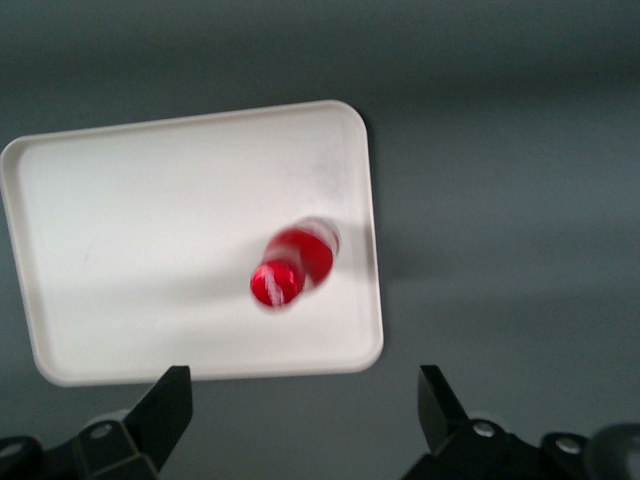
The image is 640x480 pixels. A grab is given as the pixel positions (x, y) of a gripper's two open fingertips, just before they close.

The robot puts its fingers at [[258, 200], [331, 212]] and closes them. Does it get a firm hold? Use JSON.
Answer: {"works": false, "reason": "misses"}

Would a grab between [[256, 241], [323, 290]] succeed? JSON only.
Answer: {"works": true}

